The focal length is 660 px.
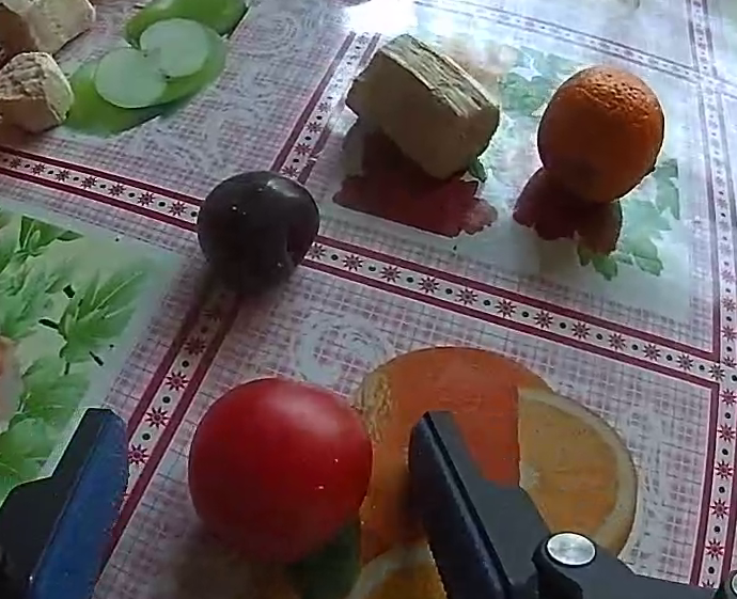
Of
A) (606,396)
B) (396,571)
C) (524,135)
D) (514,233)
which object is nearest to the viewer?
(396,571)

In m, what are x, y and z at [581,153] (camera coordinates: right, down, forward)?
(0.054, -0.035, 0.156)

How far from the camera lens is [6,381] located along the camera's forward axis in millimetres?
132

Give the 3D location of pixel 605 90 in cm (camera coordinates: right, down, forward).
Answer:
(6.0, -5.0, 14.9)

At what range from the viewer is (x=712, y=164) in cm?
18.4

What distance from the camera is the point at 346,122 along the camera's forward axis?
18.4cm

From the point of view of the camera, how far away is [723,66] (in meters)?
0.212

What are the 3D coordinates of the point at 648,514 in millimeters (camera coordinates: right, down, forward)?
(60, 45, 125)

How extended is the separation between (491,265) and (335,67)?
84 mm

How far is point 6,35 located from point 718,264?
0.234 meters

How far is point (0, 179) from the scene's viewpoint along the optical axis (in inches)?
6.53

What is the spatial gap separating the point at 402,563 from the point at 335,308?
0.059m

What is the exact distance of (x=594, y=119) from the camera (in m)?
0.150

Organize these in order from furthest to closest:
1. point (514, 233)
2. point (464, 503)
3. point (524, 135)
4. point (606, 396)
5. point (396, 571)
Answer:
point (524, 135), point (514, 233), point (606, 396), point (396, 571), point (464, 503)

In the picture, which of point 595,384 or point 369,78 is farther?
point 369,78

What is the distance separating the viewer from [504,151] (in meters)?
0.180

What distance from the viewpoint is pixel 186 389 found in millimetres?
136

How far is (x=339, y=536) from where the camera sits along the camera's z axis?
0.397ft

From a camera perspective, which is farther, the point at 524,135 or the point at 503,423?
the point at 524,135

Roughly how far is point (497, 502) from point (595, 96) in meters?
0.102

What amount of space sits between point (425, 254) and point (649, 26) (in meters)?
0.147

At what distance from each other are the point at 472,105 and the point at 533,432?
80 mm

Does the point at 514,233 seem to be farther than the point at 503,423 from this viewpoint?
Yes
